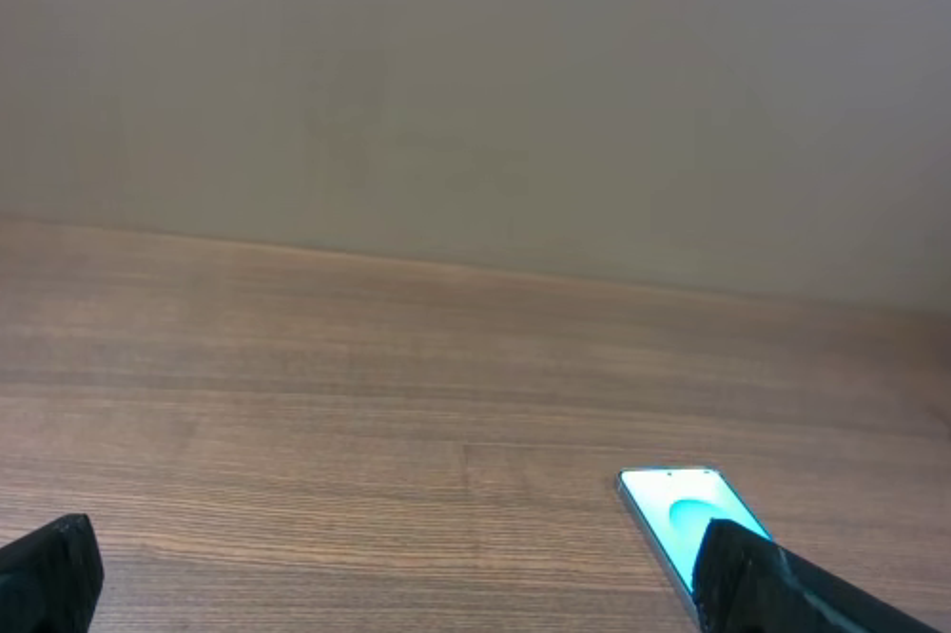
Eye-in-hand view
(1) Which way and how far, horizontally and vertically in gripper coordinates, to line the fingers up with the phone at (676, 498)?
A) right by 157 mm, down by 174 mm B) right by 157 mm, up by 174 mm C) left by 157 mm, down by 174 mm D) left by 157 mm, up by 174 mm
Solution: A
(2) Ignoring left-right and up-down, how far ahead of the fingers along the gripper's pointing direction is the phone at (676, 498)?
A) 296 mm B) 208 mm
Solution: B
